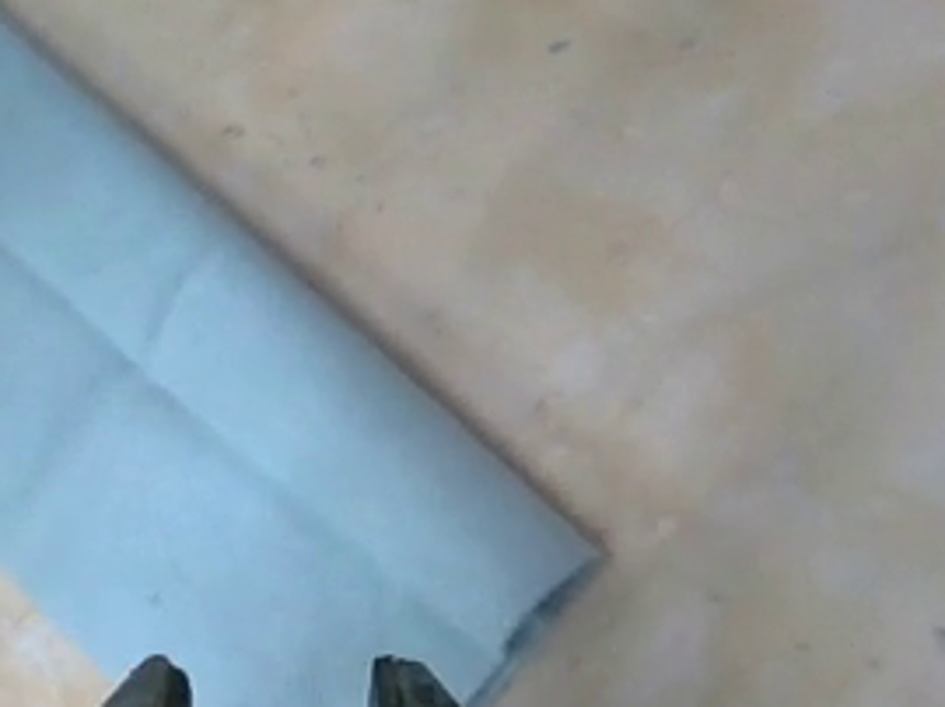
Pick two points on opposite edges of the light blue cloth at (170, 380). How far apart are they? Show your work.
Actual span ≈ 6.3 cm
Edge pixels: (1, 565), (278, 264)
Apparent span = √((278 − 1)² + (565 − 264)²) = 409 px
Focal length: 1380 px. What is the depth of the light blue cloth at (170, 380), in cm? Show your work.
Distance = focal length × actual span / apparent span = 1380 × 6.3 / 409 = 21.3 cm
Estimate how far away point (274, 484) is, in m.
0.195
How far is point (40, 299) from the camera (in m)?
0.210
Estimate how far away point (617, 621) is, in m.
0.178
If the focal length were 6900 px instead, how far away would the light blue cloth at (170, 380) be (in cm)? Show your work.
Distance = focal length × actual span / apparent span = 6900 × 6.3 / 409 = 106.3 cm
